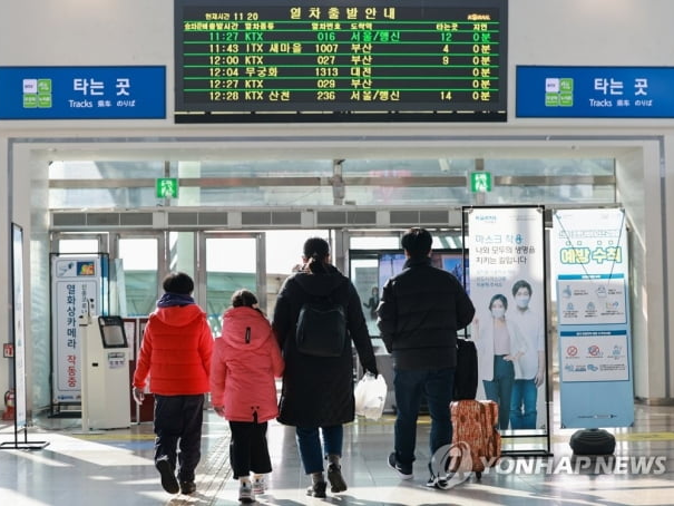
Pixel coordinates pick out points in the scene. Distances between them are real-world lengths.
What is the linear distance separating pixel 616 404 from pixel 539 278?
3.74ft

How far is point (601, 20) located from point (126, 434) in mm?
6701

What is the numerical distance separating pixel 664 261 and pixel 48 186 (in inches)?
287

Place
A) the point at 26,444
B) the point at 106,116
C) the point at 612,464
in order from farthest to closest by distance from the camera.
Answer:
1. the point at 106,116
2. the point at 26,444
3. the point at 612,464

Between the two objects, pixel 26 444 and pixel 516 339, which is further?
pixel 26 444

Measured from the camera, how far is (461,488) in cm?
674

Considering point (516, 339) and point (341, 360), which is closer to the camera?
point (341, 360)

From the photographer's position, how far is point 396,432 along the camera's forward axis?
6.92 meters

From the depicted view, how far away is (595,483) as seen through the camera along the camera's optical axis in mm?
6952

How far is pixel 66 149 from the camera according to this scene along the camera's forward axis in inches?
469

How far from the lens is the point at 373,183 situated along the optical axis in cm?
1332

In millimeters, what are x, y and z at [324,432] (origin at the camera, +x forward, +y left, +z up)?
(6574, 75, -1094)

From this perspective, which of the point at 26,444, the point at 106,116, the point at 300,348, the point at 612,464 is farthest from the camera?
the point at 106,116

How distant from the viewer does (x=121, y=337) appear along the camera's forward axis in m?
10.9

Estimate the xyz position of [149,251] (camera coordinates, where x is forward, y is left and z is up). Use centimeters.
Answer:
(1333, 231, 2)

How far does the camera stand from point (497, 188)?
13.5 m

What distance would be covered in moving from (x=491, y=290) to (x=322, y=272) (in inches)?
68.4

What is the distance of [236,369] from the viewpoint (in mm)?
6485

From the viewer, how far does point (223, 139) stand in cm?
1181

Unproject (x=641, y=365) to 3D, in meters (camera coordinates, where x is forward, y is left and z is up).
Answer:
(12.60, -3.54, -1.30)

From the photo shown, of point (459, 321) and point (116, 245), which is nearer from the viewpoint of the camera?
point (459, 321)

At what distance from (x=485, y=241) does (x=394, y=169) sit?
559 centimetres

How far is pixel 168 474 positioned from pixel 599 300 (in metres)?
3.52
